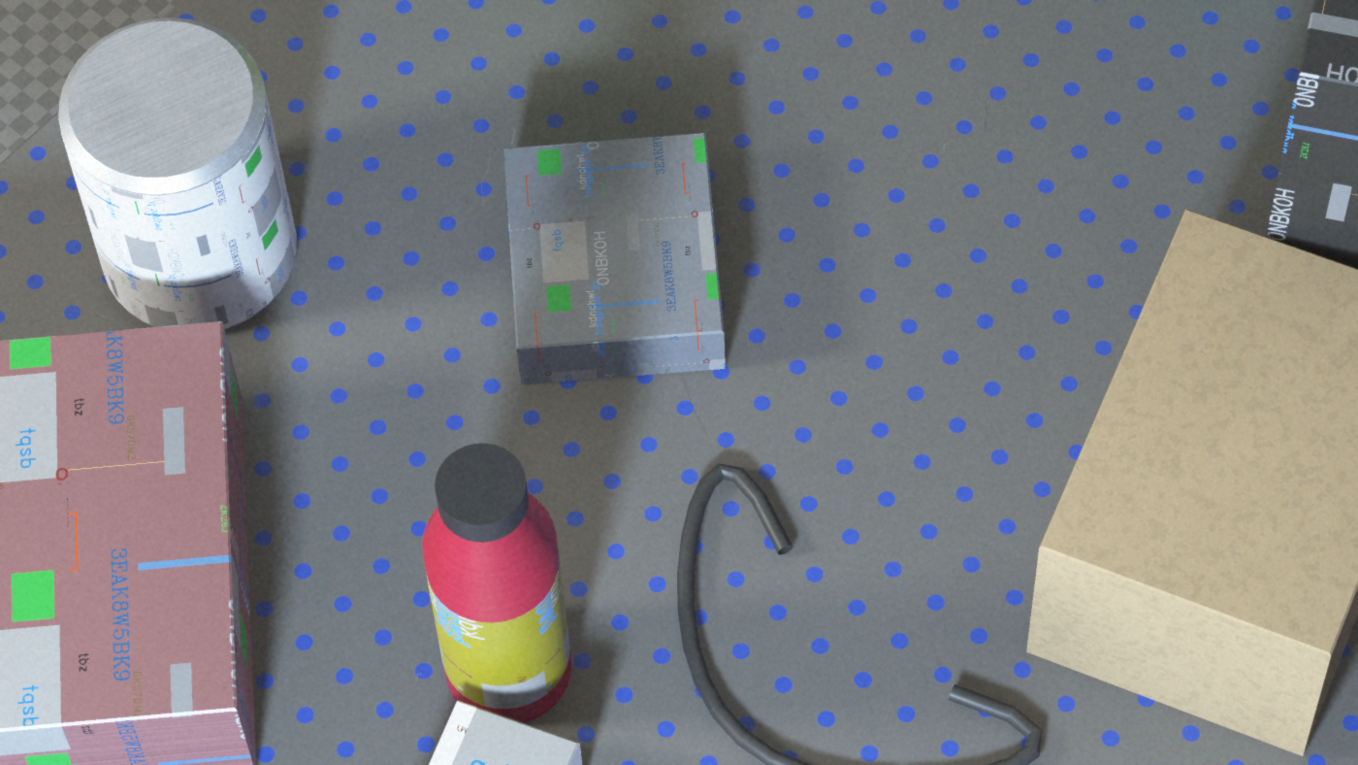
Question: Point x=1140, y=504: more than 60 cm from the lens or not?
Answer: Yes.

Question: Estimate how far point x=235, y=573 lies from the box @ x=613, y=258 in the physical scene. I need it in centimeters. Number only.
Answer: 19

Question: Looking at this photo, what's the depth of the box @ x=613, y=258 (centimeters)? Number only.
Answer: 150

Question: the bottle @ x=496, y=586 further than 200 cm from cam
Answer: No.

